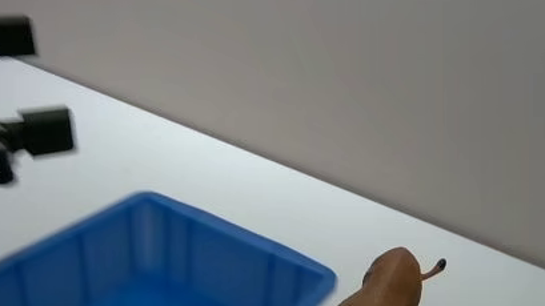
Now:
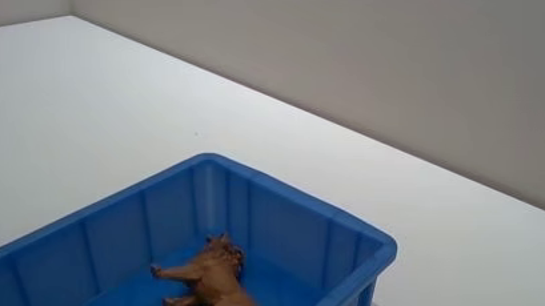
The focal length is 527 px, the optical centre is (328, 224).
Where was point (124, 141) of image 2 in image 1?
[52, 181]
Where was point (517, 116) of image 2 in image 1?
[439, 152]
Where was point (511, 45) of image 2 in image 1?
[430, 88]
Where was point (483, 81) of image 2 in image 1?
[406, 121]
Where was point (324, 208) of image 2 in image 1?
[264, 244]
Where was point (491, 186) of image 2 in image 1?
[417, 218]
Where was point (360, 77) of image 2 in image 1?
[291, 117]
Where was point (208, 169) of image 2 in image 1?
[146, 208]
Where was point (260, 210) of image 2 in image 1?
[200, 248]
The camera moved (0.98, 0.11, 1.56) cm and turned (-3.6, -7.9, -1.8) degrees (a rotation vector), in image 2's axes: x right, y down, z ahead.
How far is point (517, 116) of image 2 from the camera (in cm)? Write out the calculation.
Same point in image 1: (439, 152)
Lens distortion: small
With the camera's turn undone = (439, 152) rotated by (3.6, 7.9, 1.8) degrees = (522, 119)
Disparity in x = 522 - 517 = 5 px, too small to triangulate
Estimated depth ~ 50.9 cm
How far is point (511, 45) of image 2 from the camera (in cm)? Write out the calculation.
Same point in image 1: (430, 88)
Lens distortion: small
With the camera's turn undone = (430, 88) rotated by (3.6, 7.9, 1.8) degrees = (516, 51)
Disparity in y = 51 - 45 = 6 px, too small to triangulate
Estimated depth ~ 48.3 cm
